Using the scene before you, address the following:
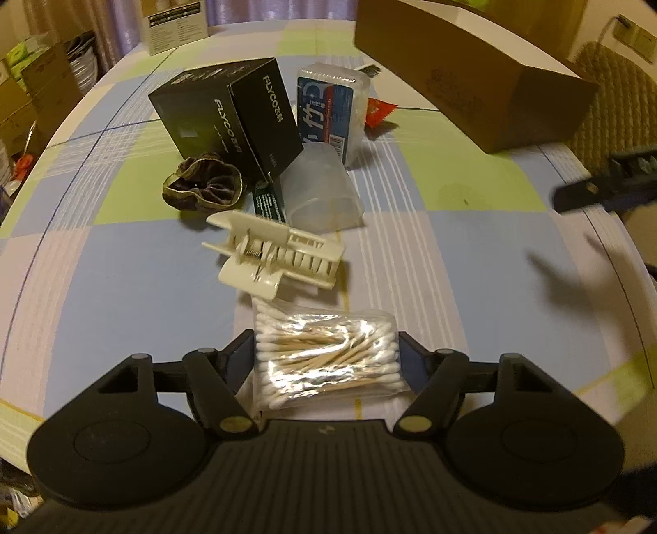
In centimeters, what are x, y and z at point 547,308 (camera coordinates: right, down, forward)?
(18.9, 3.8, 21.1)

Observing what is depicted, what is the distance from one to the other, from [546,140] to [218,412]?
1.623 ft

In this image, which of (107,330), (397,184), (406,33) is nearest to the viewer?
(107,330)

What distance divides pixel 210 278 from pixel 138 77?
478mm

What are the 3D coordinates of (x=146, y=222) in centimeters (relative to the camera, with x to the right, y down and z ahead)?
(-15.7, -3.7, 23.4)

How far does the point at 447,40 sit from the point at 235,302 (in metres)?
0.37

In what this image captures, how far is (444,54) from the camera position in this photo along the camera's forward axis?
294 millimetres

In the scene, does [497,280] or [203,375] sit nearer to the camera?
[203,375]

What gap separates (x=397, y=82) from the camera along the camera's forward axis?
392 mm

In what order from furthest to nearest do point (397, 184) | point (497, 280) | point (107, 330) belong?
point (397, 184), point (497, 280), point (107, 330)

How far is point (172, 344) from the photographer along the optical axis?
0.590ft

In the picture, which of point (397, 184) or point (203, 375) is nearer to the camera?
point (203, 375)

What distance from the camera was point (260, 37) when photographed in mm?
493

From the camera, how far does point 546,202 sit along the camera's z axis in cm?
28.4

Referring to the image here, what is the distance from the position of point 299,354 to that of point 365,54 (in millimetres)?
523

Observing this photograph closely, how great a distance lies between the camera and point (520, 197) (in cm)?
28.2

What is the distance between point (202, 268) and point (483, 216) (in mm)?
251

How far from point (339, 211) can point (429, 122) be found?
8.48 inches

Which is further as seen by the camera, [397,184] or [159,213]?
[397,184]

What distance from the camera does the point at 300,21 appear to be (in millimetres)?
574

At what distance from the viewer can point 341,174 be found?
9.33 inches

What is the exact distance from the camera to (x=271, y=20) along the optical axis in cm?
57.6

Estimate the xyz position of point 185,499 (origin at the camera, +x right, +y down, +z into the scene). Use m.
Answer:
(-0.024, 0.039, 0.036)
